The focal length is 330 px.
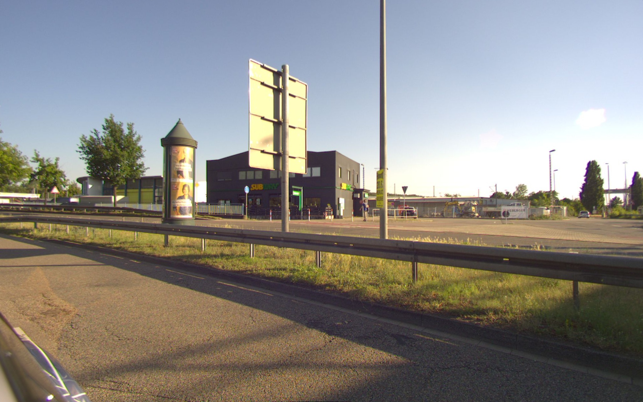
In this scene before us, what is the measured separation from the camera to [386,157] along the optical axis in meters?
8.20

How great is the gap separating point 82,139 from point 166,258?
31944 millimetres

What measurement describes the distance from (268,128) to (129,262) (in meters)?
5.15

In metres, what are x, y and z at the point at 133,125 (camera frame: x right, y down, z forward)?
(-19.38, -7.64, 35.34)

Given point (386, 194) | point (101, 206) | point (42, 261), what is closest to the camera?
point (386, 194)

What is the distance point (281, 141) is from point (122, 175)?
3068 centimetres

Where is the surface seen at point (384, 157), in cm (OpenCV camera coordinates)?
(165, -99, 813)

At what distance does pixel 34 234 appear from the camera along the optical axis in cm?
1541

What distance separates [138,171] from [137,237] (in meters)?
26.1

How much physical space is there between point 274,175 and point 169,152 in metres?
24.0

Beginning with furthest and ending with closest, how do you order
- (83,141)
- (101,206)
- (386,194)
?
(101,206) → (83,141) → (386,194)

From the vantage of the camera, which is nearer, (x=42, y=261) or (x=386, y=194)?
(x=386, y=194)

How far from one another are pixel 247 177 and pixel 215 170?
4.97 m

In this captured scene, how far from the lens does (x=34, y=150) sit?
3968 centimetres

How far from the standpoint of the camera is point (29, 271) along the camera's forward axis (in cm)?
770

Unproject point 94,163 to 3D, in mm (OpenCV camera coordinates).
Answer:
(-22379, -3502, 33695)

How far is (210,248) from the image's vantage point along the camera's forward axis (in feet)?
31.3

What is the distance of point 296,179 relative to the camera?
38731mm

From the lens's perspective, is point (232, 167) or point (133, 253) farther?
point (232, 167)

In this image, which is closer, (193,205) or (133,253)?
(133,253)

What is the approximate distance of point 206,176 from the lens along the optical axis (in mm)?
43602

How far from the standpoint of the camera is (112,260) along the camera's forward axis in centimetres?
899

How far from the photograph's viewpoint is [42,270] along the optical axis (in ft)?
25.1
